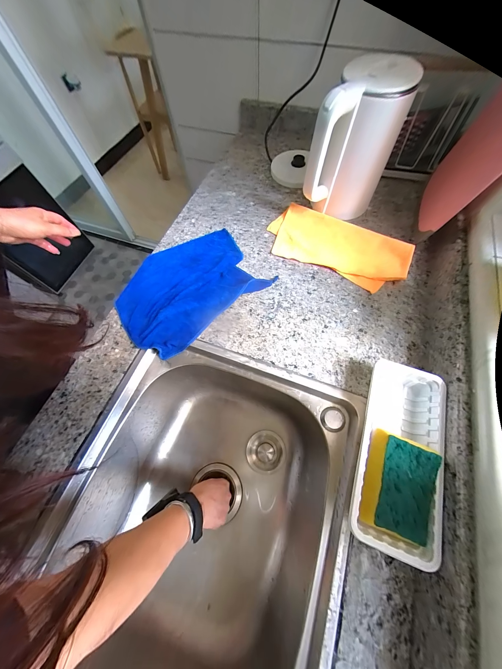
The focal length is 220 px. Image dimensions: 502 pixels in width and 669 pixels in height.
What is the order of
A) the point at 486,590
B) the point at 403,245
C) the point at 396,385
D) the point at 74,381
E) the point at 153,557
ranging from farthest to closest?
1. the point at 403,245
2. the point at 74,381
3. the point at 396,385
4. the point at 153,557
5. the point at 486,590

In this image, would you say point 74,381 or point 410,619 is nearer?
point 410,619

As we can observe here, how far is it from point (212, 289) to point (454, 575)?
491mm

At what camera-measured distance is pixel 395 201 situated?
520 millimetres

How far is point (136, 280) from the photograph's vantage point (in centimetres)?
47.0

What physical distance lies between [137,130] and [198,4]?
1.549 meters

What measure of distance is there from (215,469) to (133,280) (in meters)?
0.445

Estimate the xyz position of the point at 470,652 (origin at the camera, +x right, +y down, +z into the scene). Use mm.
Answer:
(200, 289, 201)

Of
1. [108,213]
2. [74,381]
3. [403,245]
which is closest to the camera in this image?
[74,381]

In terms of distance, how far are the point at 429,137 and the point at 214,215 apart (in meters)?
0.529

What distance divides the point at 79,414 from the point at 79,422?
0.040 ft

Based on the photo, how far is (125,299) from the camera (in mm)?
446

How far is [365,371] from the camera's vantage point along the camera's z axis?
370mm

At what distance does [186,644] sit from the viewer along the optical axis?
1.158ft

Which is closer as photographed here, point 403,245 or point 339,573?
point 339,573

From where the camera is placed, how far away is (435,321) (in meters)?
0.387

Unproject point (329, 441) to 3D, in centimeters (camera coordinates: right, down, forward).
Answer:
(12.1, 16.5, 34.1)

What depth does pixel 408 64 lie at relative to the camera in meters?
0.327

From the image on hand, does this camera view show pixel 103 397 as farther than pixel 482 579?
Yes

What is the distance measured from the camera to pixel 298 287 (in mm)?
444

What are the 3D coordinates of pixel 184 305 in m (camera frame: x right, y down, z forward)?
(-0.129, -0.057, 0.430)

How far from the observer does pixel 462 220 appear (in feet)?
1.351

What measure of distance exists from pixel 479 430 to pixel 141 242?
5.809 ft
